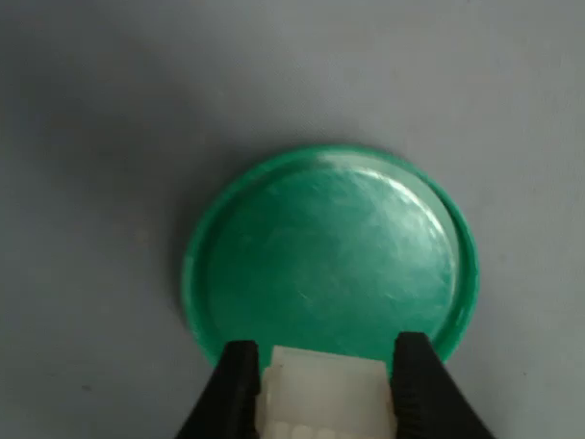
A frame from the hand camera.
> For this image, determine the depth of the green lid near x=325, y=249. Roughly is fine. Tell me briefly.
The camera sees the green lid near x=325, y=249 at a depth of 18 centimeters.
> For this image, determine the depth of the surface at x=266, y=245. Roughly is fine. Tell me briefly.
The camera sees the surface at x=266, y=245 at a depth of 18 centimeters.
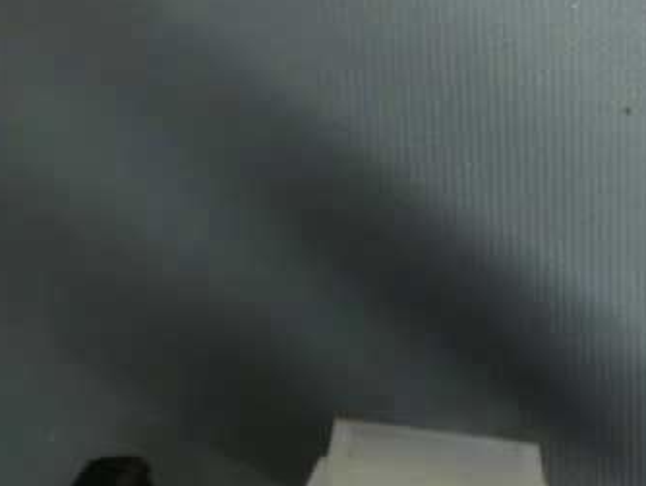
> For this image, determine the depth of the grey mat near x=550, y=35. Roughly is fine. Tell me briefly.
The camera sees the grey mat near x=550, y=35 at a depth of 13 centimeters.
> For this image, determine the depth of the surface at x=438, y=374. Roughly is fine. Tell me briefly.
The camera sees the surface at x=438, y=374 at a depth of 14 centimeters.
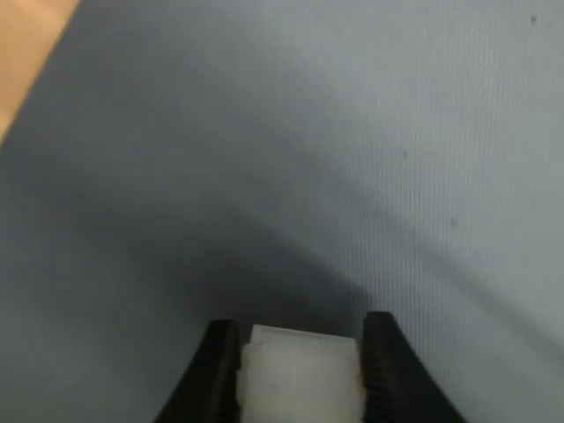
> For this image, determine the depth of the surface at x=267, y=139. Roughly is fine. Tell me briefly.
The camera sees the surface at x=267, y=139 at a depth of 13 centimeters.
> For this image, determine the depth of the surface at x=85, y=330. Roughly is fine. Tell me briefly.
The camera sees the surface at x=85, y=330 at a depth of 15 centimeters.
